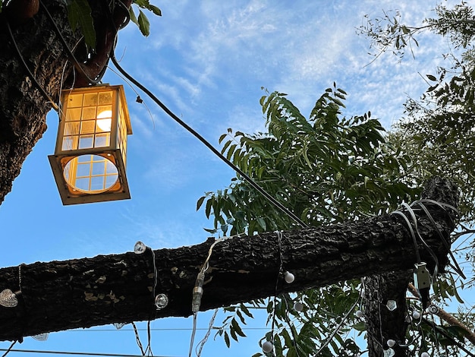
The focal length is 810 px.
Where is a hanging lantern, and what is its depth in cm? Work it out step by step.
Pixel: (92, 146)
Endpoints: (87, 202), (96, 86)
Size in the image = √((96 - 87)² + (202 - 86)²) = 116 px
Physical size ≈ 26.0 cm
Depth = focal length × physical size / size in the image = 810 × 26.0 / 116 = 181.6 cm
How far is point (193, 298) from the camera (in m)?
1.53
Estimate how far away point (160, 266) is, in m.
1.56
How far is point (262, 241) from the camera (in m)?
1.63
